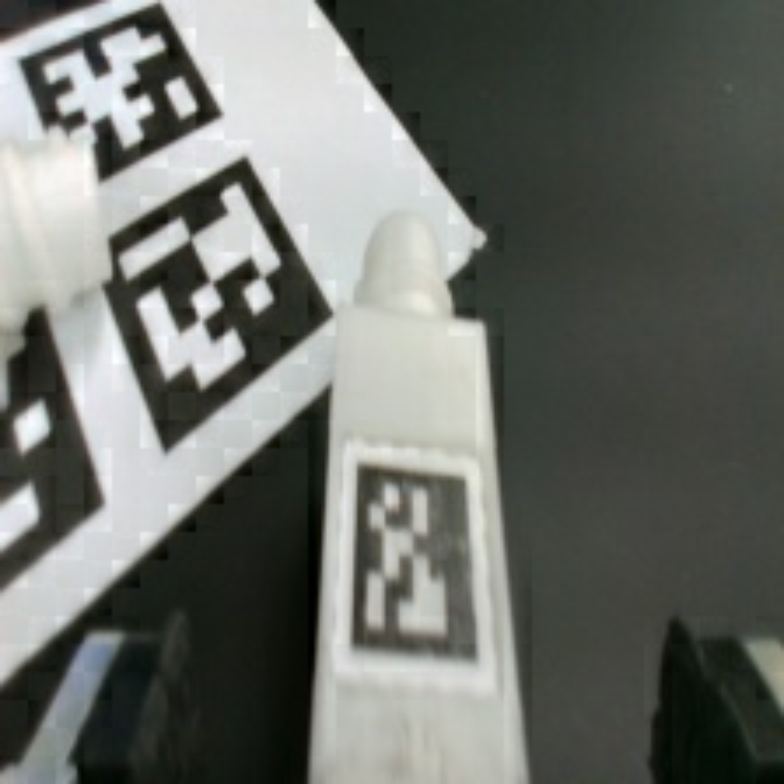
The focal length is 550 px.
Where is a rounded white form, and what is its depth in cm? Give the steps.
Location: (404, 271)
Edges: (366, 254), (441, 269)
Apparent size = √((441 − 366)² + (269 − 254)²) = 76 px
Real size ≈ 1.8 cm
Distance from the camera = focal length × real size / apparent size = 550 × 1.8 / 76 = 13.0 cm
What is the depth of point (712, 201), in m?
0.20
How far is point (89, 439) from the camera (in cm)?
12.8
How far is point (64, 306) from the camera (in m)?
0.14
